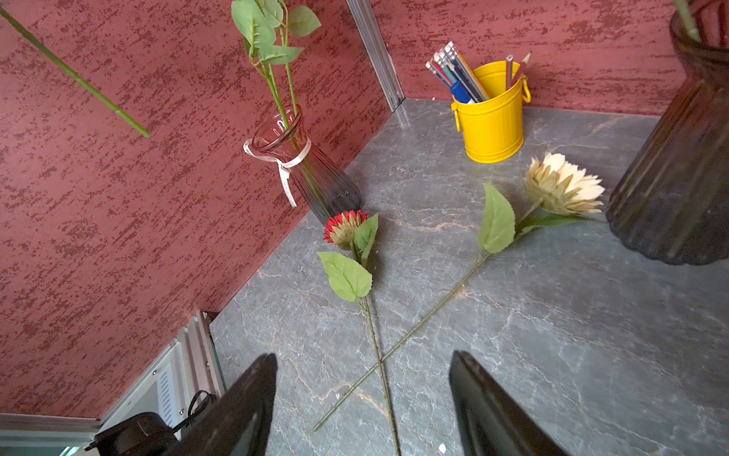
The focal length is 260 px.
Compute the lateral displacement of the yellow metal pen cup from the center of the fingertips. I need it in centimeters. Reply in plain English.
My estimate is 19.2 centimeters right.
Do I correct left or right to get aligned with the dark flared vase at (327,189)? Reply in plain English.
Left, I think.
How far is the dark flared vase at (327,189) in front of your fingers, counting only the direction they point? I need it in centimeters. Reply in plain English.
About 38.3 centimeters, forward only.
how much further does the gripper need to advance to be level with the yellow metal pen cup
I need it in centimeters. Reply in plain English.
Estimated 34.7 centimeters.
